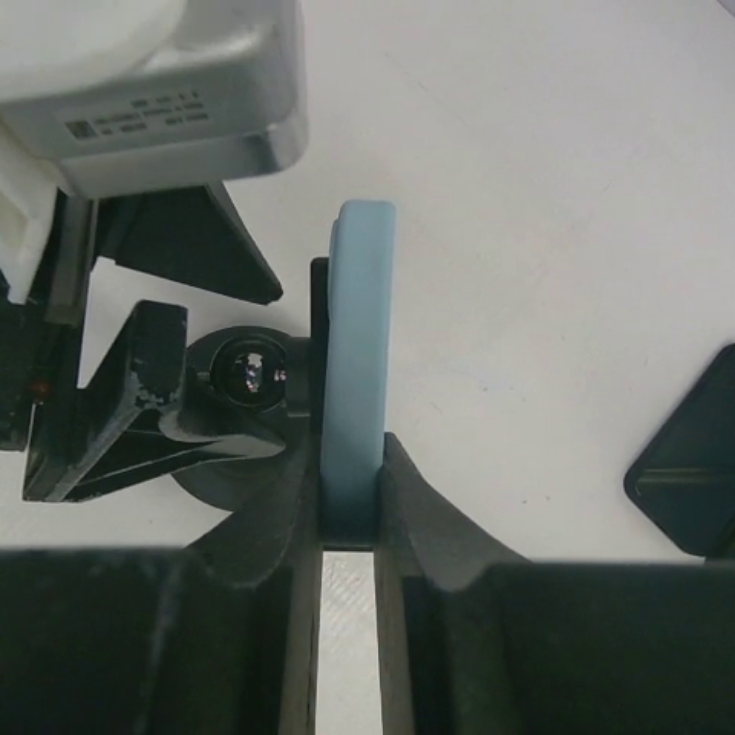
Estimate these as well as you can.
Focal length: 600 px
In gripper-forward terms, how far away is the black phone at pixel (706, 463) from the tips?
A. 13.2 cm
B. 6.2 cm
A

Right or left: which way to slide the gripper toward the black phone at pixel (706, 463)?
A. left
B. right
B

